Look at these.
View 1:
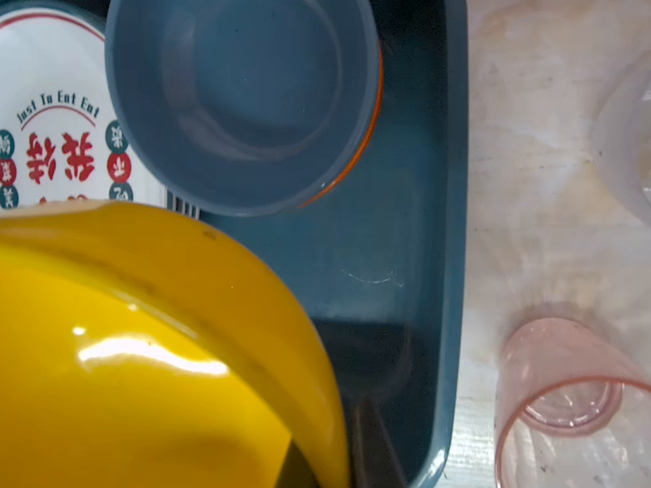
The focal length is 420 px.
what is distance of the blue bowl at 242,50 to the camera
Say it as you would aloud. Nineteen centimetres.
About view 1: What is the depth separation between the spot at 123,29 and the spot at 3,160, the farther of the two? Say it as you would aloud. Eleven centimetres.
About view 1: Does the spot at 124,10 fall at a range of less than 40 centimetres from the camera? Yes.
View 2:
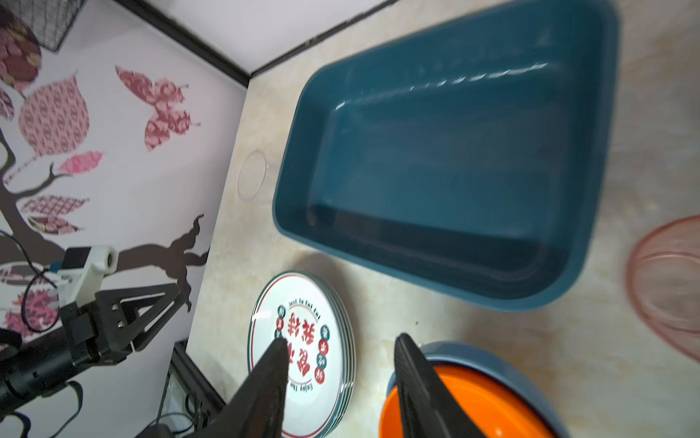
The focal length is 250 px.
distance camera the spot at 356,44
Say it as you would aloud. Forty-three centimetres.
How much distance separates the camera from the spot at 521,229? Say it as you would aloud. Twenty-four centimetres.
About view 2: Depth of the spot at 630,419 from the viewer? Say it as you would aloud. Nineteen centimetres.
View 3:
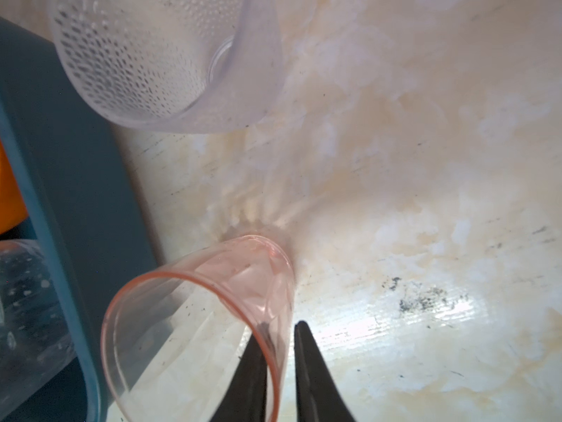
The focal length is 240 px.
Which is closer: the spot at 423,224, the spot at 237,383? The spot at 237,383.
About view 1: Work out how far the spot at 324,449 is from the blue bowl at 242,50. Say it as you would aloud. Seventeen centimetres.
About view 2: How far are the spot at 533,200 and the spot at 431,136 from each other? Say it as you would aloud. Thirteen centimetres.
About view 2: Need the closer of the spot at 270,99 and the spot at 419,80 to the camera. The spot at 419,80.
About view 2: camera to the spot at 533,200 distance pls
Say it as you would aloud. Twenty-four centimetres.
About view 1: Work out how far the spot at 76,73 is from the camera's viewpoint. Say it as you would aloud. Twenty-four centimetres.
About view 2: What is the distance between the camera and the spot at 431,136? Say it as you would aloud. Thirty-one centimetres.
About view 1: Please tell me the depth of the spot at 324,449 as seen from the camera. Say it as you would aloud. Seven centimetres.
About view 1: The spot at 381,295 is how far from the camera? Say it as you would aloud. Twenty-four centimetres.
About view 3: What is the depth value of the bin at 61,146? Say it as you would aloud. Twelve centimetres.
